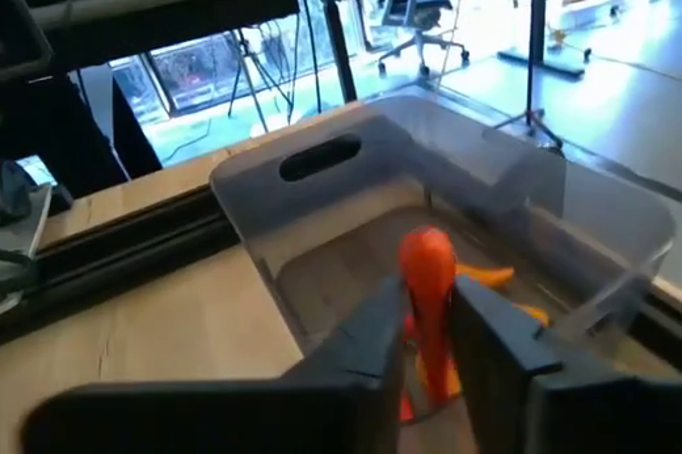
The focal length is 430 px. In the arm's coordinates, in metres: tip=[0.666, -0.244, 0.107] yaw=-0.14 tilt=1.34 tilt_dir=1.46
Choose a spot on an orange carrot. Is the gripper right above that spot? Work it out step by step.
Orange carrot: at (424, 260)
Spot straight below the gripper: (435, 292)
Gap right in the image ~ -0.002 m
Gap up in the image ~ -0.001 m
Image right, in the arm's axes = (cos(yaw), sin(yaw)) = (cos(-0.14), sin(-0.14)) = (0.990, -0.140)
Image up, in the arm's axes = (-sin(yaw), cos(yaw)) = (0.140, 0.990)
Move = gap right * image right + gap up * image up = -0.002 * (0.990, -0.140) + (-0.001) * (0.140, 0.990) = (-0.002, -0.001) m
Target = tip + move = (0.666, -0.244) + (-0.002, -0.001) = (0.664, -0.245) m
Distance to move = sqrt((-0.002)**2 + (-0.001)**2) = 0.002 m
Lined up (within 0.02 m)? 0.002 < 0.02, so yes
